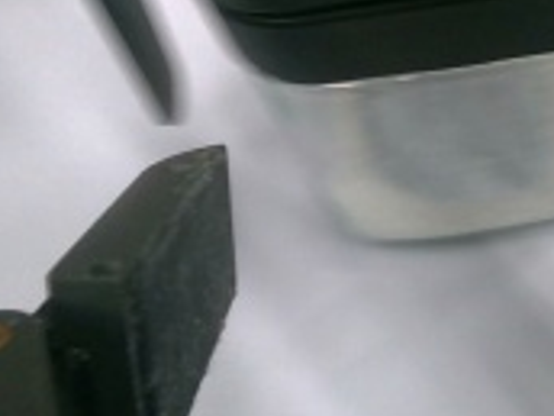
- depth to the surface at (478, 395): 137 mm.
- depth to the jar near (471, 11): 87 mm.
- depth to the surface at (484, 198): 137 mm.
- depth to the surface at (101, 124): 197 mm.
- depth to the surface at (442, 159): 126 mm.
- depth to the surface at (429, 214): 144 mm.
